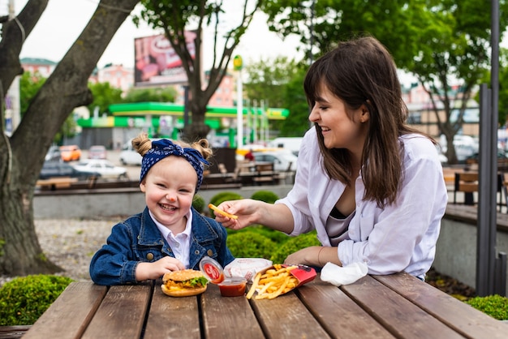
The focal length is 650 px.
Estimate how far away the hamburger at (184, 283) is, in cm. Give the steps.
Edges: (160, 286), (208, 281)
True size ≈ 17.7 cm
Size in the image = √((208 - 160)² + (286 - 281)²) = 48 px
Distance from the camera = focal length · true size / size in the image = 650 · 17.7 / 48 = 239.7 cm
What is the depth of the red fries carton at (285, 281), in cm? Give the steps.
Edges: (247, 299), (313, 267)
True size ≈ 27.8 cm
Size in the image = √((313 - 247)² + (299 - 267)²) = 73 px
Distance from the camera = focal length · true size / size in the image = 650 · 27.8 / 73 = 247.5 cm
